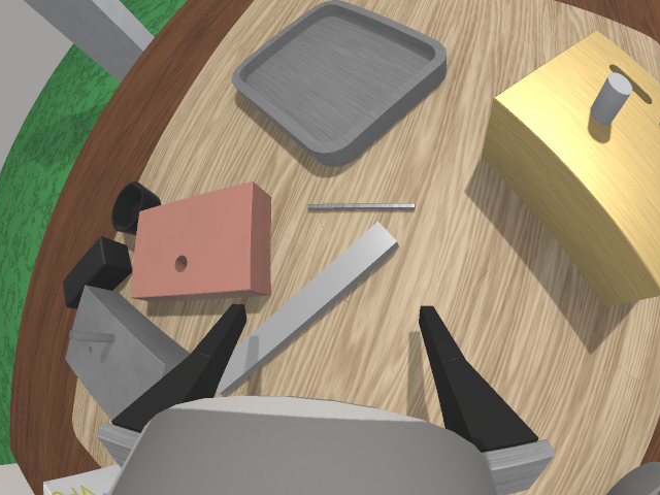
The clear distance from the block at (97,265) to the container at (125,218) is 1 centimeter.
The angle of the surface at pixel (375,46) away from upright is 90°.
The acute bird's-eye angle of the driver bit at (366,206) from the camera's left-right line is 6°.
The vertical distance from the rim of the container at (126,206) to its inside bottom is 2 centimeters.
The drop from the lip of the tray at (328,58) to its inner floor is 1 centimeter.
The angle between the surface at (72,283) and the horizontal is 0°.
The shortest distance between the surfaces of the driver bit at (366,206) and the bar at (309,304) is 1 centimeter.
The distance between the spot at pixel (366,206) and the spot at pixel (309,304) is 6 centimeters.
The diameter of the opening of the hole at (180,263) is 1 centimeter.
